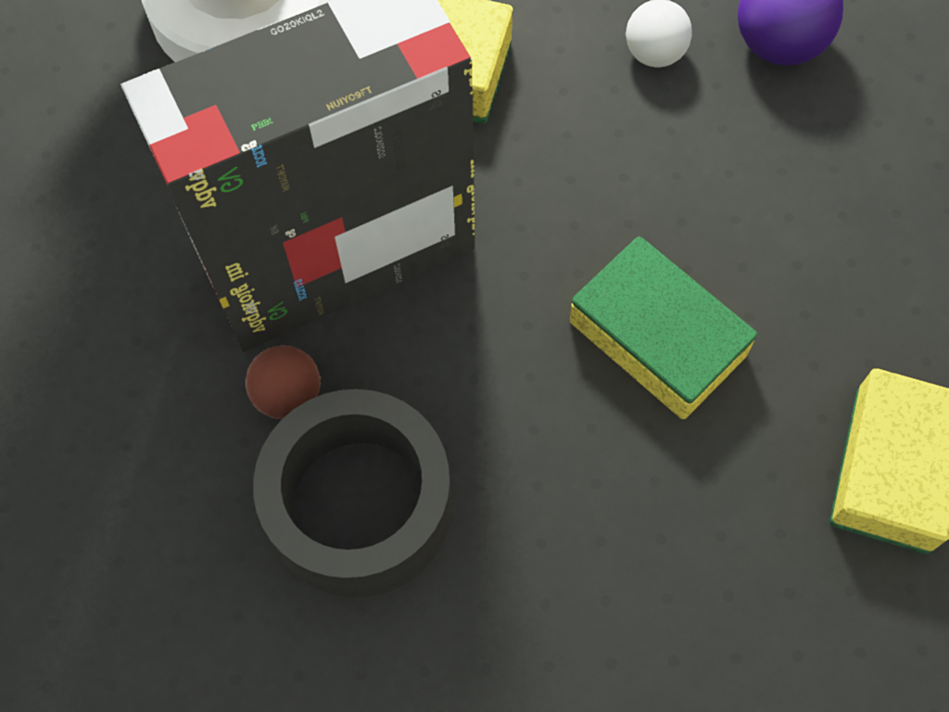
The depth at the box at (318, 157) is 59.9 centimetres.
The ball at (282, 380) has a depth from the camera of 68.7 centimetres.
Going straight from the ball at (282, 380) to point (764, 231) covers 31.6 centimetres.
